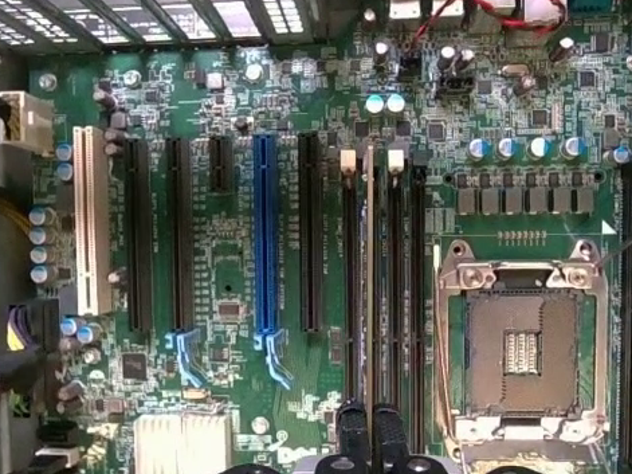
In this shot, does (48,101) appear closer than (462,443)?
No

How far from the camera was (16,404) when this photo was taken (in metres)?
0.222

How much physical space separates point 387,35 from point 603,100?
100mm

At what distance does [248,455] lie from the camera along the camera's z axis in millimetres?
247

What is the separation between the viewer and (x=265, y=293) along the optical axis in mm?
242

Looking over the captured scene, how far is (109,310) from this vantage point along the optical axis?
248mm

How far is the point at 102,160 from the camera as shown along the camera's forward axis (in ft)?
0.807

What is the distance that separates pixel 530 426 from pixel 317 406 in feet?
0.320

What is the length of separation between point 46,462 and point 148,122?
16.6cm

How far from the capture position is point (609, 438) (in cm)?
23.2

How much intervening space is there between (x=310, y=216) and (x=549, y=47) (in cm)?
13.0

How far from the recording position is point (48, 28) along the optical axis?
22.9 centimetres

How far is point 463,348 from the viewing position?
9.34 inches

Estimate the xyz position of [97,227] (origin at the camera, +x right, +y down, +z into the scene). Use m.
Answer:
(-0.100, -0.004, 0.242)

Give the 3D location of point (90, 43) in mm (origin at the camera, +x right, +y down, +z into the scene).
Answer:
(-103, -88, 245)

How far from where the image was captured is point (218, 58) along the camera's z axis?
9.88 inches

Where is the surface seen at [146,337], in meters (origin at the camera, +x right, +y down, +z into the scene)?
(-0.081, 0.048, 0.252)

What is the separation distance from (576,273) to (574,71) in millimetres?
90

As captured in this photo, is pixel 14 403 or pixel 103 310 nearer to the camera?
pixel 14 403

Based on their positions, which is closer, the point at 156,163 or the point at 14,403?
the point at 14,403

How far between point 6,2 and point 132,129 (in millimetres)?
70
